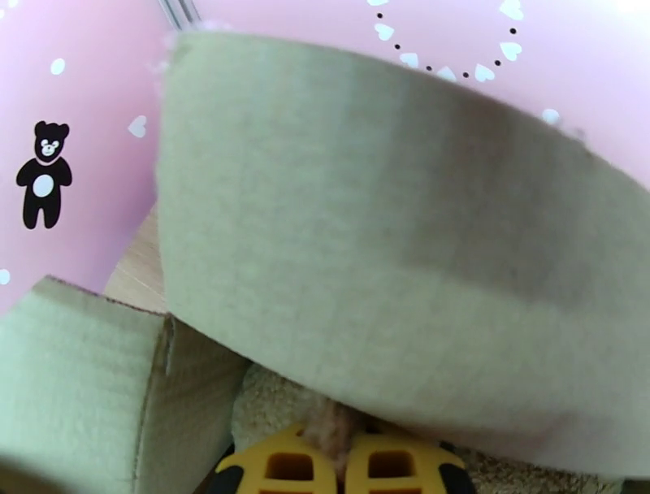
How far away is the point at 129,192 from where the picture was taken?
0.446m

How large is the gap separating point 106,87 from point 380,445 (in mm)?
507

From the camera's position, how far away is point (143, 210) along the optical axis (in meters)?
0.480

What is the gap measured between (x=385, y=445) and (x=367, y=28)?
398 mm

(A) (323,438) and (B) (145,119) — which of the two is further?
(B) (145,119)

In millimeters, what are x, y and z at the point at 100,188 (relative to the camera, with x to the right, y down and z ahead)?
(-342, -97, 395)

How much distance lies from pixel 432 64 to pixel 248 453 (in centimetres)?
39.3

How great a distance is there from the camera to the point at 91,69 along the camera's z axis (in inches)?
11.91

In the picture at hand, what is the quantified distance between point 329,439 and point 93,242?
49.9cm

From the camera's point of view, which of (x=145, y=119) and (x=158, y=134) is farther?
(x=158, y=134)

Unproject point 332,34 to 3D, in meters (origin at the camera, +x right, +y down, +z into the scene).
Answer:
(-0.004, -0.270, 0.351)

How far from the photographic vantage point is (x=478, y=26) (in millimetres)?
257

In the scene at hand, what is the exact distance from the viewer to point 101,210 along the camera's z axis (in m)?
0.408

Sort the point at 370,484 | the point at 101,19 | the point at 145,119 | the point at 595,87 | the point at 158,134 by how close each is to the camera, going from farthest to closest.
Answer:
1. the point at 158,134
2. the point at 145,119
3. the point at 101,19
4. the point at 595,87
5. the point at 370,484

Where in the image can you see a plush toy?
(330, 426)

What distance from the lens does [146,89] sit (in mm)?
402

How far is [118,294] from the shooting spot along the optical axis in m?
0.380

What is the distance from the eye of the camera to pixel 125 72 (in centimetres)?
35.5
